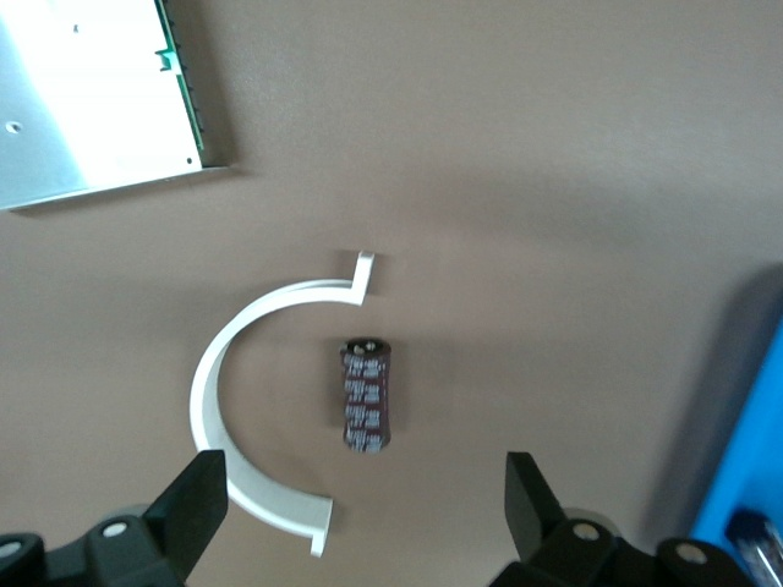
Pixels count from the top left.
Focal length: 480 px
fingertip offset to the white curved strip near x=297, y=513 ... Left by 53 millimeters, then down by 88 millimeters, then forward by 132 millimeters.
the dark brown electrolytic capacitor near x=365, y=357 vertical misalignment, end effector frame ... Up by 21 millimeters.
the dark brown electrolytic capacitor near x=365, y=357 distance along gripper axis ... 99 millimeters.
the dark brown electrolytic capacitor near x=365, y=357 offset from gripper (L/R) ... Left by 6 millimeters.
